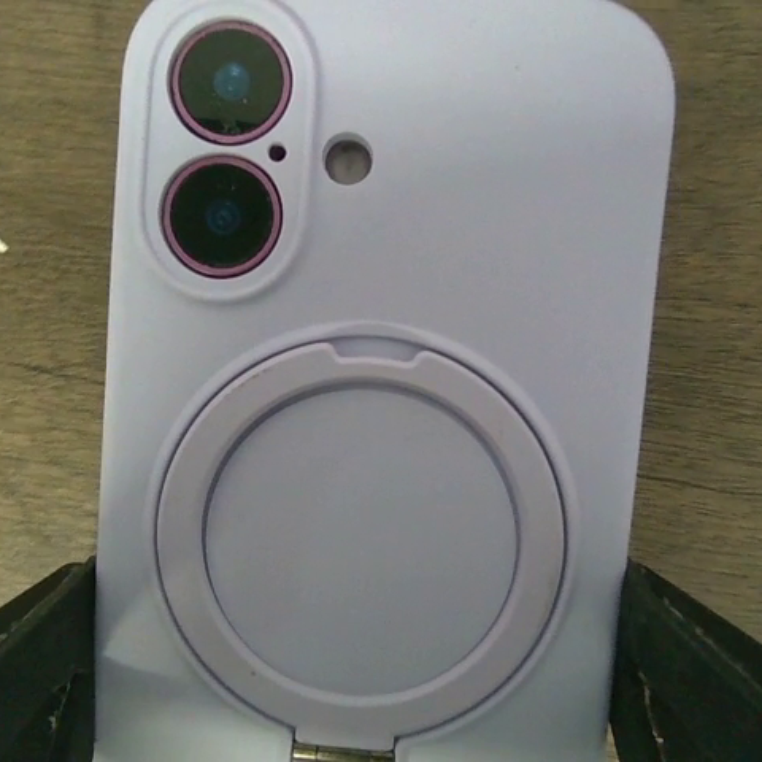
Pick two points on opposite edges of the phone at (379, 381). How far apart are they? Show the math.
True size ≈ 7.3 cm
Opposite edges: (106, 369), (644, 394)
Size in pixels = √((644 − 106)² + (394 − 369)²) = 539 px
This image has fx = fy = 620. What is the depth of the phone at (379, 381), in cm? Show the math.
Distance = focal length × true size ÷ size in pixels = 620 × 7.3 ÷ 539 = 8.4 cm
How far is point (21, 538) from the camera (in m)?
0.10
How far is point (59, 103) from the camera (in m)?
0.10
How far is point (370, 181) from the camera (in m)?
0.08
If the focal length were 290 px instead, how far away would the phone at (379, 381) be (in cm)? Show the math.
Distance = focal length × true size ÷ size in pixels = 290 × 7.3 ÷ 539 = 3.9 cm
